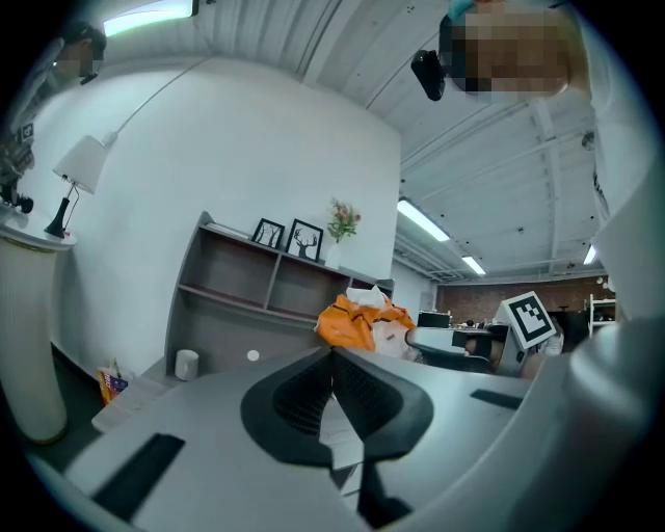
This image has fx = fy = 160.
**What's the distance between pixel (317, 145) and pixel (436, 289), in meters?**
5.346 m.

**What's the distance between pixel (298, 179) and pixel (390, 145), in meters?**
1.023 m.

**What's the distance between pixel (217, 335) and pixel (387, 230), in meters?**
1.085 m.

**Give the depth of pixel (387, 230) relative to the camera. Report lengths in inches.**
38.9 in.

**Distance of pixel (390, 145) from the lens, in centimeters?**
117.6 cm.

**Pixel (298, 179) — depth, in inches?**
30.6 in.

